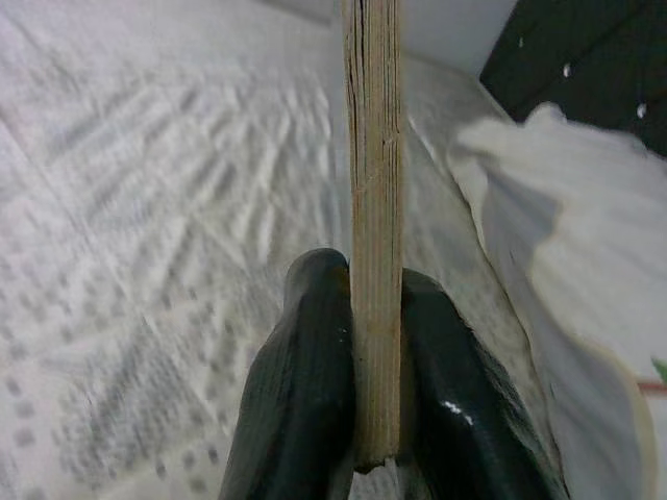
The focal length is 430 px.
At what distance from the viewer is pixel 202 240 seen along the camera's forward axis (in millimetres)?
397

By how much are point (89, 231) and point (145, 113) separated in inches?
9.62

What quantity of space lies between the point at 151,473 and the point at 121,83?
52.5 cm

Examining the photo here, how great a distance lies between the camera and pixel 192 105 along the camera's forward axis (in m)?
0.599

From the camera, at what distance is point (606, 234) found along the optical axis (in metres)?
0.392

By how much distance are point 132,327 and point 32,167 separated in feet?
0.700

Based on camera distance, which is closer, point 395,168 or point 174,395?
point 395,168

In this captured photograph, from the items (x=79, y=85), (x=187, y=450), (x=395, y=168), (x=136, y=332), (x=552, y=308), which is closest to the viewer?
(x=395, y=168)

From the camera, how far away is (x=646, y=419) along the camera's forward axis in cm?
28.5

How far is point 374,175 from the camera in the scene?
2.64 inches

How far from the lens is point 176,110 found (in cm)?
57.0

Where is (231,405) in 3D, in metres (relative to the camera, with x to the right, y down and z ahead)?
(-0.070, 0.107, 0.287)

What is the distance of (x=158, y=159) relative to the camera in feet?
1.550

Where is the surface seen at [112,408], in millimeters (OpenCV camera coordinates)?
(-138, 99, 261)

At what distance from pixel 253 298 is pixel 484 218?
334mm

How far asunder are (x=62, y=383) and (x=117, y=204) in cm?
18.6

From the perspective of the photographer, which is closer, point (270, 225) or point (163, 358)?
point (163, 358)

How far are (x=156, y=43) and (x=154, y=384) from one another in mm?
664

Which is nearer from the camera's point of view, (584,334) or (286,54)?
(584,334)

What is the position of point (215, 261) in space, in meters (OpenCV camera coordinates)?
(-0.108, 0.012, 0.381)

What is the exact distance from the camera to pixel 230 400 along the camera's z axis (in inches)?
11.39

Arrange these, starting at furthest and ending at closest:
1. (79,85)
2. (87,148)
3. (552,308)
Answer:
(79,85)
(87,148)
(552,308)

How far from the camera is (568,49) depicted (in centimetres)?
95.1
